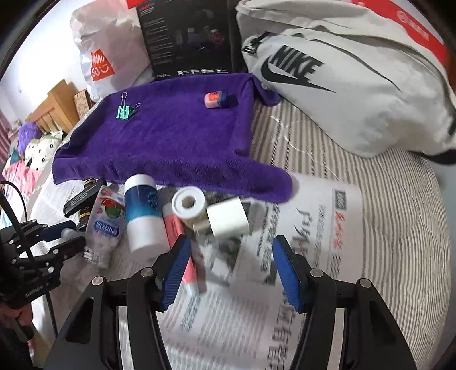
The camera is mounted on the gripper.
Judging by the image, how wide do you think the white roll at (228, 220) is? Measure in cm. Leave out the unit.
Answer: 2.8
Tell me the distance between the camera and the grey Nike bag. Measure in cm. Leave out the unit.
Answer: 14.7
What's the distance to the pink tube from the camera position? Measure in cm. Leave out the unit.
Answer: 14.7
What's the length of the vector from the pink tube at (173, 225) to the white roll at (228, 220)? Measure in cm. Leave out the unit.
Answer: 5.2
